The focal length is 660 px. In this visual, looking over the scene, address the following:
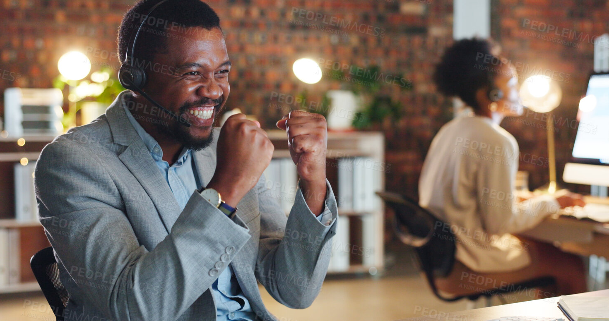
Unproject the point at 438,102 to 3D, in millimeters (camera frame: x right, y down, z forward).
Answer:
(1055, -454, 5180)

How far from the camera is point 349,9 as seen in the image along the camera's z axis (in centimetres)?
501

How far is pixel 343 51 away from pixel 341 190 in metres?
1.23

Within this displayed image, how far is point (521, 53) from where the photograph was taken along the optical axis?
5.11 metres

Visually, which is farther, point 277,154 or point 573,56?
point 573,56

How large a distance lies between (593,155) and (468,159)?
0.56 m

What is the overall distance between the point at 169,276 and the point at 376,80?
374cm

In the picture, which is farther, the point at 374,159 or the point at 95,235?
the point at 374,159

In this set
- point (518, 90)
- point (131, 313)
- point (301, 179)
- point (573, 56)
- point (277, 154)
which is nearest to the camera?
point (131, 313)

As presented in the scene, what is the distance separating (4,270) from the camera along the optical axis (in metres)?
3.90

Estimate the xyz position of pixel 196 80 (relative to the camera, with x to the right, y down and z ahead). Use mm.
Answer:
(-217, -161, 1363)

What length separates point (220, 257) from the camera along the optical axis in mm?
1088

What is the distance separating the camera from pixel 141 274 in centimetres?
108

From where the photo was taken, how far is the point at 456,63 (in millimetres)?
2873

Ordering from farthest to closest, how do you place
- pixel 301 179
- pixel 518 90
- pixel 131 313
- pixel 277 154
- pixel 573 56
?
pixel 573 56 → pixel 277 154 → pixel 518 90 → pixel 301 179 → pixel 131 313

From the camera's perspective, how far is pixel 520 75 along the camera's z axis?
16.7ft

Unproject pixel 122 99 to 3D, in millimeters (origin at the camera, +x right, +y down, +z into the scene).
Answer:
(-376, -127, 1403)

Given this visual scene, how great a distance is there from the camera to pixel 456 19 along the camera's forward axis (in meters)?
5.12

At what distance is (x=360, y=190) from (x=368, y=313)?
40.3 inches

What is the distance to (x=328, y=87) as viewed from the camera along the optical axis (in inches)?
194

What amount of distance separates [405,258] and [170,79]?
3814mm

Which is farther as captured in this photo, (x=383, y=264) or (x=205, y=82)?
(x=383, y=264)

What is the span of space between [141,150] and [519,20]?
4425 mm
